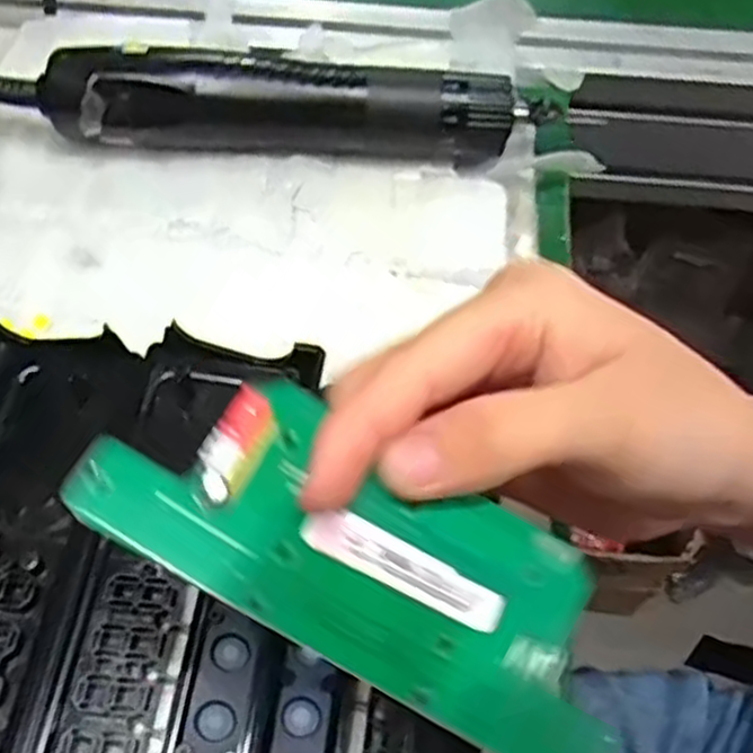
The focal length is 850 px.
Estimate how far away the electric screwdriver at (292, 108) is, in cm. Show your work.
Opposite edges: (35, 92), (543, 122)
Real span parallel to the image plane ≈ 22.2 cm
Apparent span = sqrt((543 - 35)^2 + (122 - 92)^2) = 509 px
Depth = focal length * real span / apparent span = 850 * 22.2 / 509 = 37.1 cm
